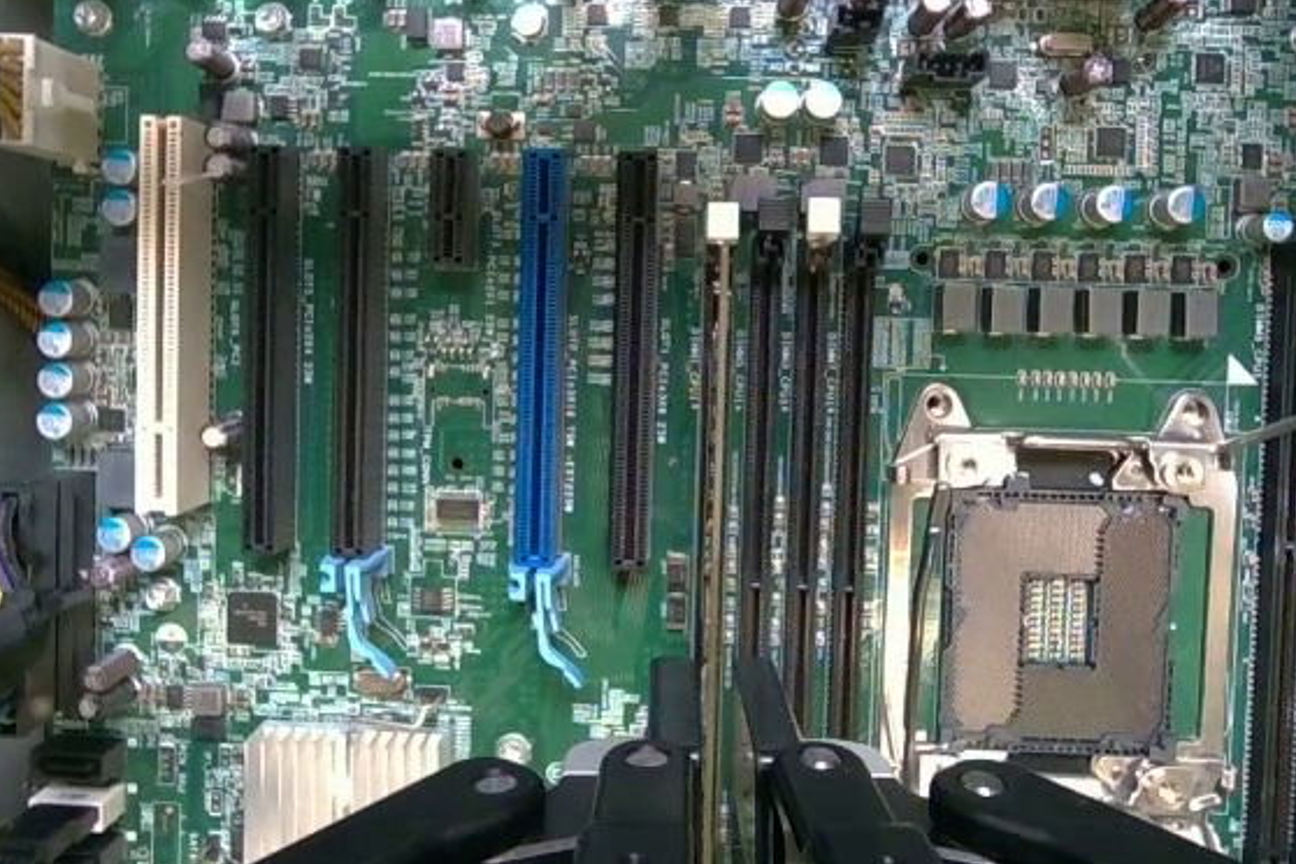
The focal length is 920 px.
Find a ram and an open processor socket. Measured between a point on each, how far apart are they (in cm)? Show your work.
Ram: pixel (714, 470), depth ≈ 20.1 cm
Open processor socket: pixel (1062, 612), depth ≈ 20.3 cm
Difference across the image ≈ 8.5 cm
Depth difference = 20.3 - 20.1 = 0.2 cm
Straight-line distance = √(difference across the image² + depth difference²) = √(8.5² + 0.2²) = 8.5 cm
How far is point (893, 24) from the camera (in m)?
0.203
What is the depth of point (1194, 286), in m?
0.201
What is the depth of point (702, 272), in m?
0.206
